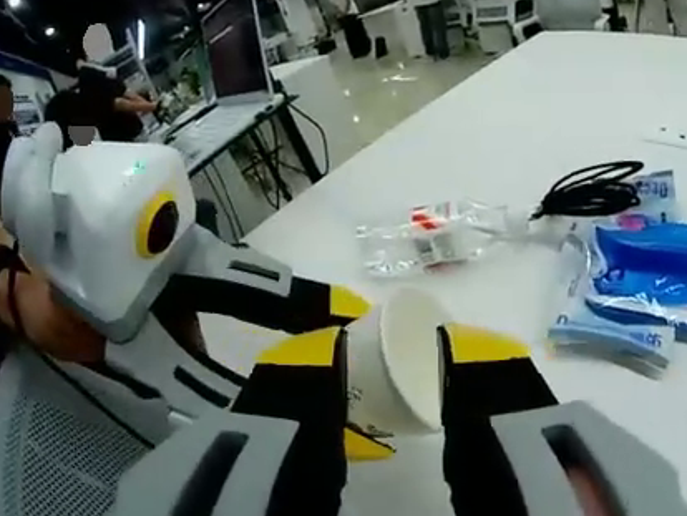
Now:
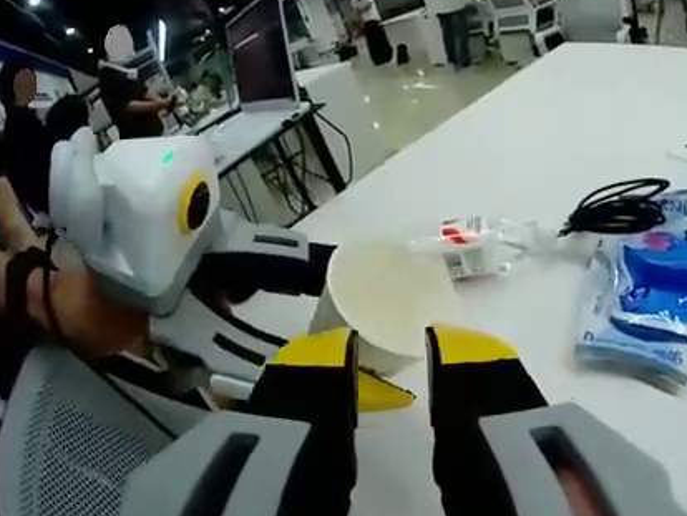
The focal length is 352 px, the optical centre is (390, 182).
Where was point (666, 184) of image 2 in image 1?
[639, 166]
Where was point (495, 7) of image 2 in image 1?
out of view
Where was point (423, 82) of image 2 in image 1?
[402, 74]
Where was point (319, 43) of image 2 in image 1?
[297, 38]
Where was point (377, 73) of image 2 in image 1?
[355, 66]
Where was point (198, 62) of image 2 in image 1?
[177, 59]
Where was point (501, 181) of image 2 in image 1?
[474, 168]
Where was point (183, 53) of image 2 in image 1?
[161, 50]
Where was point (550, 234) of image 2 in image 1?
[521, 218]
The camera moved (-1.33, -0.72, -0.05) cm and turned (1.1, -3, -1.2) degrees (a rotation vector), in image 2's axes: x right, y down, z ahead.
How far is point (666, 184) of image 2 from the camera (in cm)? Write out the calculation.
Match in image 1: (639, 166)
Lens distortion: too large to triangulate
Depth ≈ 26.2 cm
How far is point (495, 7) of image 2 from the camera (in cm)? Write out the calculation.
Match in image 1: out of view, so can't triangulate
Depth ≈ 270.5 cm
